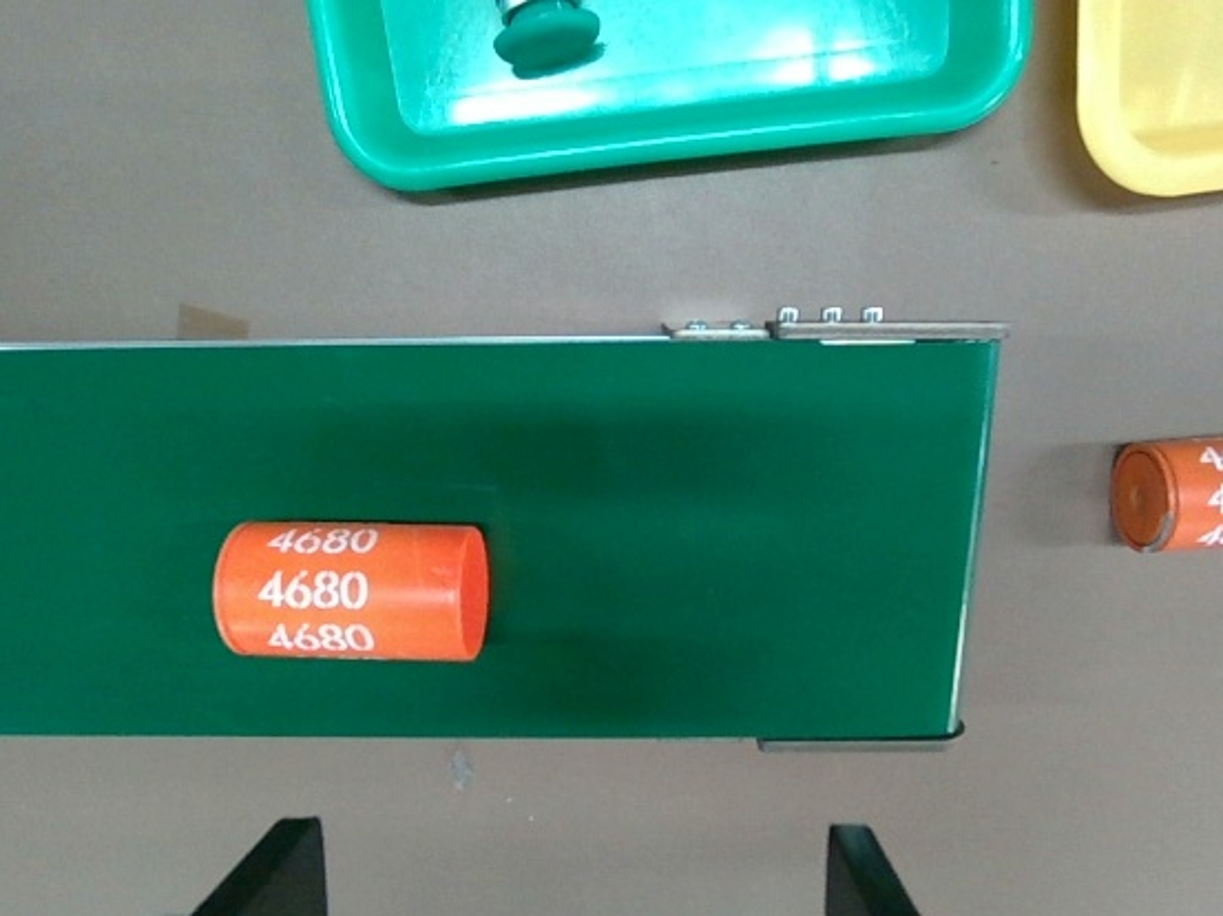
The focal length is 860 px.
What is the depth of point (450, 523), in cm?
30.4
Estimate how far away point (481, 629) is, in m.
0.299
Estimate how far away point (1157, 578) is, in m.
0.382
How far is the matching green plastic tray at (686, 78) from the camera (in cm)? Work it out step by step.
True size ~ 24.4 cm
Edges: (323, 96), (1002, 96)
Size in pixels = 1002 - 323 = 679 px
Depth = focal length * true size / size in pixels = 860 * 24.4 / 679 = 30.9 cm
